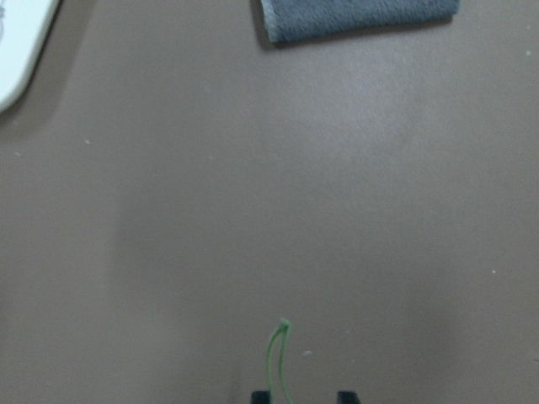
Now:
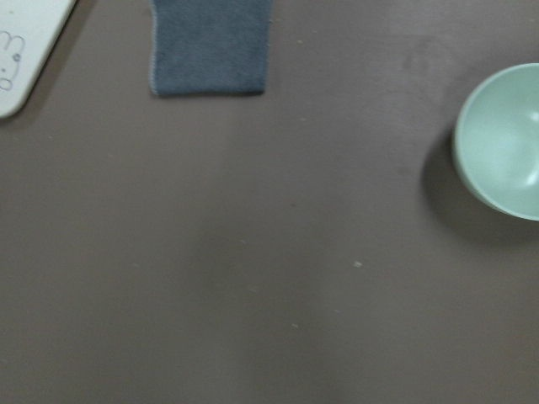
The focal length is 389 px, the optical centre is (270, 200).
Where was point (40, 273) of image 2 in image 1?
[111, 399]
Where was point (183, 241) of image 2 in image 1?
[381, 286]
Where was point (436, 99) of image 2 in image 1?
out of view
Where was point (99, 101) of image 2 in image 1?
[170, 66]
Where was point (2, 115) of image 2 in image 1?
out of view
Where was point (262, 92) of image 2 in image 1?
[448, 17]
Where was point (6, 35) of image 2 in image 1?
out of view
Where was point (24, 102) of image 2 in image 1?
[26, 85]
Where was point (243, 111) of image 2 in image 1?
[427, 50]
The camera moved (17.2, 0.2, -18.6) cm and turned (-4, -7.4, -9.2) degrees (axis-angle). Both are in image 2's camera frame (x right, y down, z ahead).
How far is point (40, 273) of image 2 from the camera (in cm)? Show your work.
In image 1: (111, 399)
Lens distortion: small
Corrected for the turn = (111, 399) rotated by (4, 7.4, 9.2) degrees = (146, 336)
Shift in x = 146 − 40 = 106 px
Pixels from centre = 146 − 270 = -124 px
Depth = (focal length × move right − pixels from centre × move ahead) ÷ shift = (389 × 17.2 − (-124) × (-18.6)) ÷ 106 = (6690.8 − 2306.4) ÷ 106 = 4384.4 ÷ 106 = 41.4 cm
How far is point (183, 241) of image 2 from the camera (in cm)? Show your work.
In image 1: (381, 286)
Lens distortion: small
Corrected for the turn = (381, 286) rotated by (4, 7.4, 9.2) degrees = (422, 282)
Shift in x = 422 − 183 = 239 px
Pixels from centre = 422 − 270 = 152 px
Depth = (focal length × move right − pixels from centre × move ahead) ÷ shift = (389 × 17.2 − 152 × (-18.6)) ÷ 239 = (6690.8 − (-2827.2)) ÷ 239 = 9518 ÷ 239 = 39.8 cm
